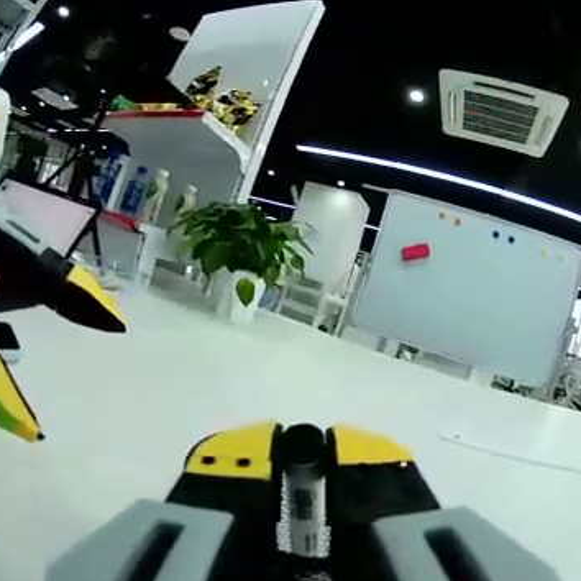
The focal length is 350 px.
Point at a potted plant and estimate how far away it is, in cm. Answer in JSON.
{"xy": [243, 250], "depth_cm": 84.8}
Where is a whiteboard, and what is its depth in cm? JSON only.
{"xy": [486, 304], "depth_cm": 120.7}
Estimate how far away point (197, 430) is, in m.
0.294
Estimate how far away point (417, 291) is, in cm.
130.9
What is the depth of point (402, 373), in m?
0.837
